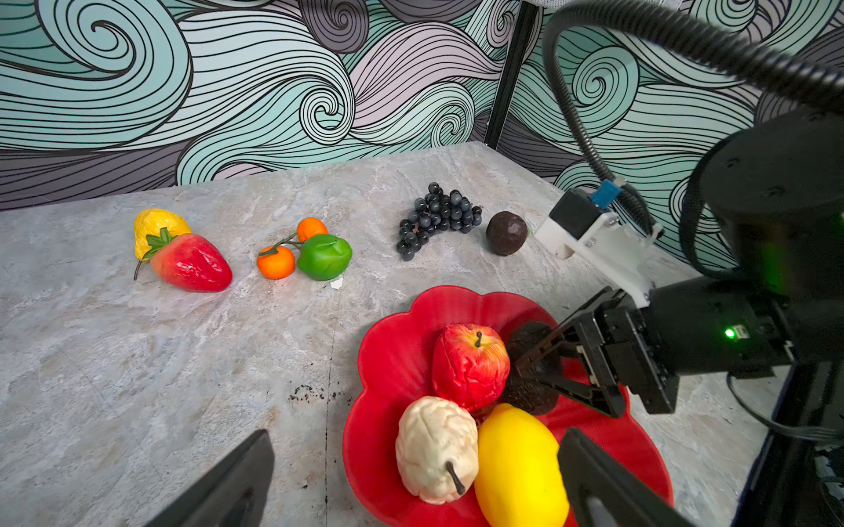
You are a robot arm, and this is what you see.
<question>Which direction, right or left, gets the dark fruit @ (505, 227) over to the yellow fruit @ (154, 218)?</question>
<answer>Left.</answer>
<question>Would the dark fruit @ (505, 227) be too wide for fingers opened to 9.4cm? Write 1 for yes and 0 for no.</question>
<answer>0</answer>
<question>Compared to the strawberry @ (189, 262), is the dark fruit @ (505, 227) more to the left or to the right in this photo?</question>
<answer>Right.</answer>
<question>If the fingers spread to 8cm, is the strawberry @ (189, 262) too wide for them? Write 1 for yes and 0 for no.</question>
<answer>0</answer>
